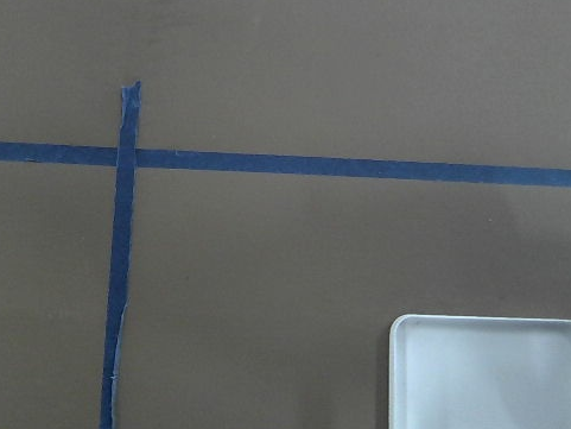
Quick one: depth of the spot at (452, 341)? (in centimetres) Number only.
29
what depth is the spot at (296, 264) at
(in centimetres) Number only.
29
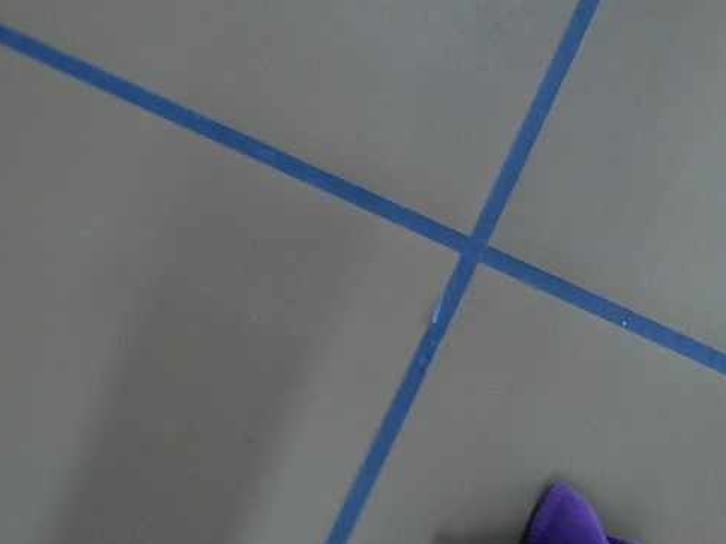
Quick one: depth of the spot at (214, 456)? (in centimetres) Number only.
35
what depth is the spot at (353, 373) at
(in centimetres) Number only.
36
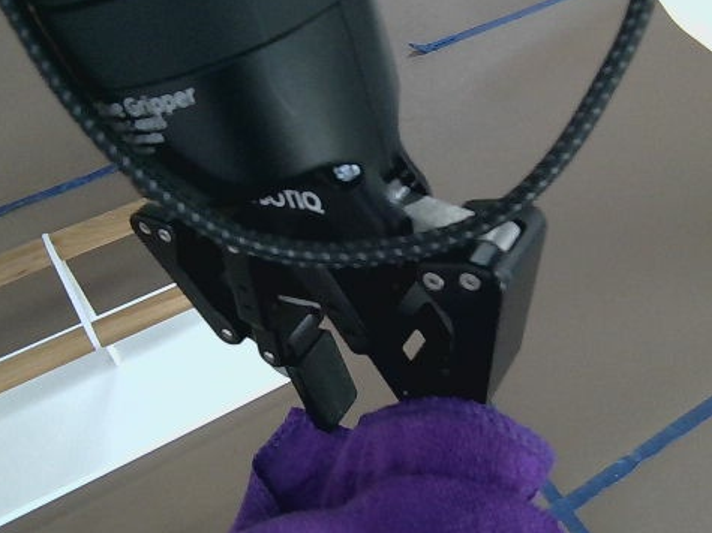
Quick one: depth of the spot at (173, 20)? (in centimetres) Number only.
12
what depth is the spot at (150, 77) at
(in centimetres) Number only.
13
